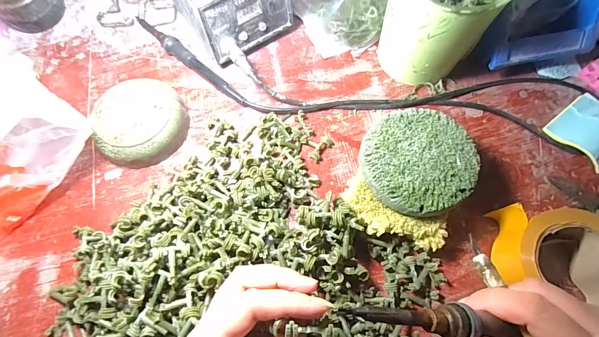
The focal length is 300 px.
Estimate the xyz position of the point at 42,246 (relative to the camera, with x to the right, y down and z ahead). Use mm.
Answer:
(-276, 83, 317)

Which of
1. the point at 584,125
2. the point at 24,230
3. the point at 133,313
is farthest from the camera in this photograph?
the point at 584,125

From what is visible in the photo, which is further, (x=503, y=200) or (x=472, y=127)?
(x=472, y=127)

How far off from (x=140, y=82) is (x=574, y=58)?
542 millimetres

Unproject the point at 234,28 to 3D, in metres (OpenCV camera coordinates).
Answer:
(-0.078, -0.167, 0.365)

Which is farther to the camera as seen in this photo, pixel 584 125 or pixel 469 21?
pixel 584 125

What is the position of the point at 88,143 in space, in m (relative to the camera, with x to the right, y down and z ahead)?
(-0.253, -0.029, 0.358)

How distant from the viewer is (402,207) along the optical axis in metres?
0.279

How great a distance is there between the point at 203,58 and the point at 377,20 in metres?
0.233

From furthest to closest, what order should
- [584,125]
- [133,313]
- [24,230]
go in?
[584,125] > [24,230] > [133,313]

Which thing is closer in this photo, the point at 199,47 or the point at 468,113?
the point at 468,113

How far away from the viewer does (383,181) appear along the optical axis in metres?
0.282

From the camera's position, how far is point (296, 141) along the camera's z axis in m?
0.359

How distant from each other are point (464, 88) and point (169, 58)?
0.383 meters

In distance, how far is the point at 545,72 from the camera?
15.44 inches

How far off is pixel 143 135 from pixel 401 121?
0.895 feet

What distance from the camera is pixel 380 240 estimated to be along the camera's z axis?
0.309 m

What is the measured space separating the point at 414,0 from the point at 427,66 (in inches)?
3.09

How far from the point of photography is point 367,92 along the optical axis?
388 mm

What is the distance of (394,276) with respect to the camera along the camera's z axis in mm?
291

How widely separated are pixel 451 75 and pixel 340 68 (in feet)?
0.449

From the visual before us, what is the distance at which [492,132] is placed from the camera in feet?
1.201

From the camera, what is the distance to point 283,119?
0.370 m
